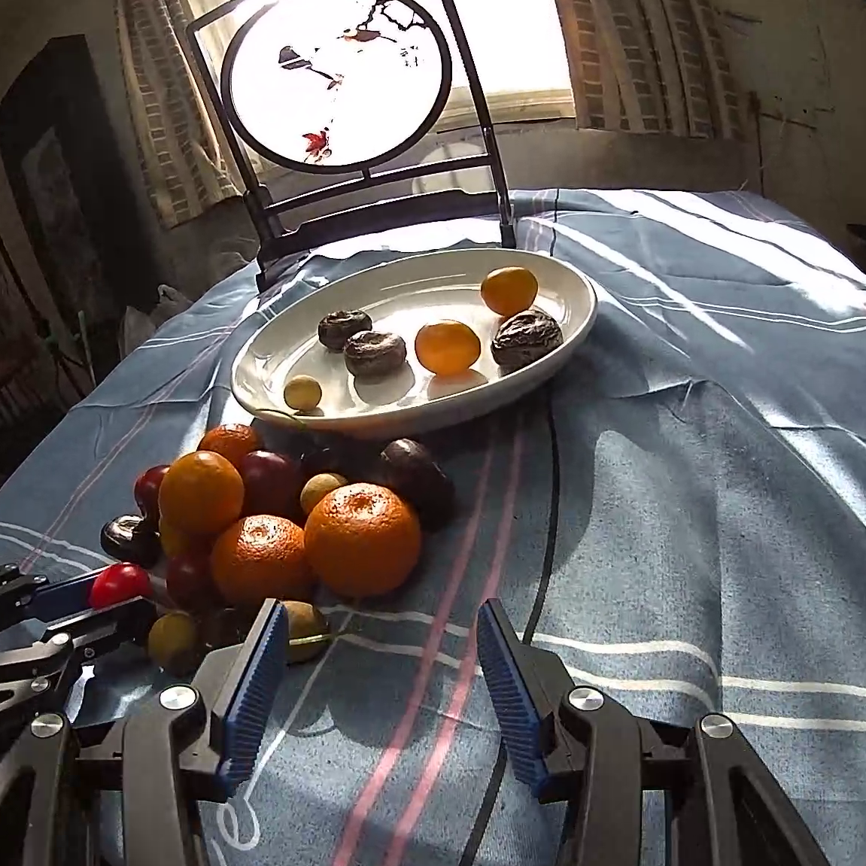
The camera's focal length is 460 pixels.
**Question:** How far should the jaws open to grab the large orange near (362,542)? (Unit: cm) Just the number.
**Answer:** 4.5

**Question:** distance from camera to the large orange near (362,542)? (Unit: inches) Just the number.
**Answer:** 6.4

